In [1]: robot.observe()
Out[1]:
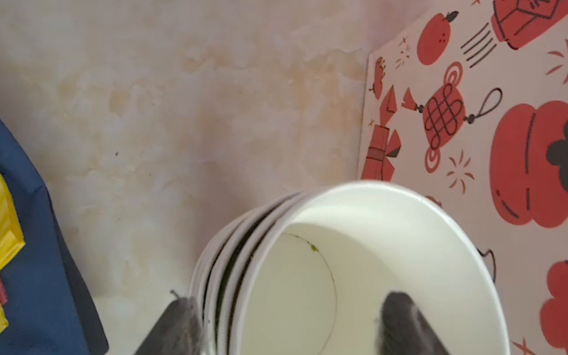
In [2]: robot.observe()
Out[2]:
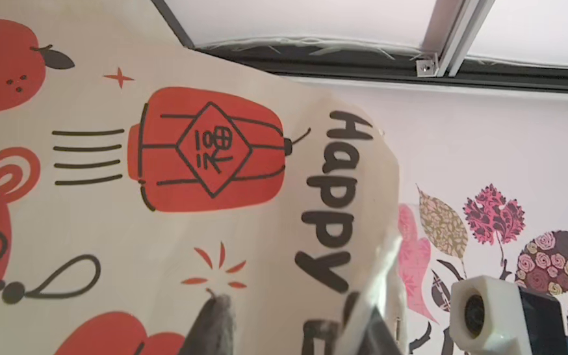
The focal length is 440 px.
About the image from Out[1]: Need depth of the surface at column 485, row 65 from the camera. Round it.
The distance between the lens and the surface at column 485, row 65 is 24 cm.
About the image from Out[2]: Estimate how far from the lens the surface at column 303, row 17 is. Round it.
Measured from the camera, the surface at column 303, row 17 is 66 cm away.
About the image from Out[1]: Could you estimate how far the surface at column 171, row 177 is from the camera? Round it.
The surface at column 171, row 177 appears at a camera distance of 34 cm.
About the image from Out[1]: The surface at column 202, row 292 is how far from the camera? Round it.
The surface at column 202, row 292 is at a depth of 18 cm.
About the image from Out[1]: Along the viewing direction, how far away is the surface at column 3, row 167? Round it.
From where the picture was taken, the surface at column 3, row 167 is about 26 cm away.
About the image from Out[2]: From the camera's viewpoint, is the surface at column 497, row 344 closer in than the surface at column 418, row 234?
Yes
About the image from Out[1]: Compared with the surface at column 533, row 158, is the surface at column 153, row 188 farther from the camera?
Yes
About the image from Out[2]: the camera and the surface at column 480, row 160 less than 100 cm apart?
Yes
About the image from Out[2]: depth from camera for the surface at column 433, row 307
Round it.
Measured from the camera, the surface at column 433, row 307 is 68 cm away.
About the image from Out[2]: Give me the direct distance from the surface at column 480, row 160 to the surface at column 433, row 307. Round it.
A straight line from the surface at column 480, row 160 to the surface at column 433, row 307 would be 22 cm long.
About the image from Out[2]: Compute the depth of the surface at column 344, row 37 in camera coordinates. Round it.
The surface at column 344, row 37 is at a depth of 71 cm.
